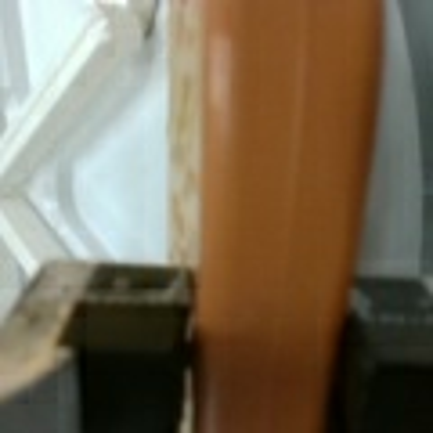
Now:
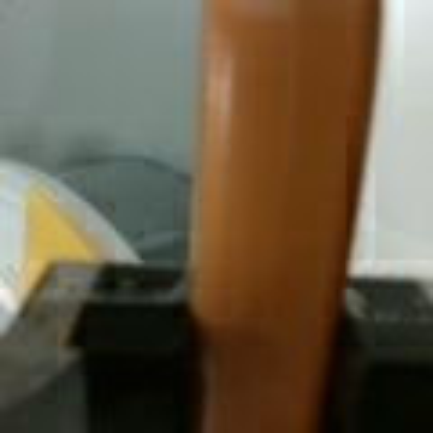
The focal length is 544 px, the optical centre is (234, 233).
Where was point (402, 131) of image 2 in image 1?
out of view
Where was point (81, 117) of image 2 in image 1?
out of view
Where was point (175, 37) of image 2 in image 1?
out of view
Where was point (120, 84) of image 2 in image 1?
out of view
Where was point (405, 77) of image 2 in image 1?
out of view
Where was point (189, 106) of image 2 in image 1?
out of view
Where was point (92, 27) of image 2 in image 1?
out of view
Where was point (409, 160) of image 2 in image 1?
out of view
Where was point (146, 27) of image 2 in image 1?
out of view
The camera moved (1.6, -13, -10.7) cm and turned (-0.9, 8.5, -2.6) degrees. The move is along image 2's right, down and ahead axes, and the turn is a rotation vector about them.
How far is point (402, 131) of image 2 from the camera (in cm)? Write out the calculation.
Same point in image 1: out of view, so can't triangulate
Depth by eye ≈ 21.7 cm
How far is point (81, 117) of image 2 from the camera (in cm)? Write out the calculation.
Same point in image 1: out of view, so can't triangulate
Depth by eye ≈ 33.0 cm
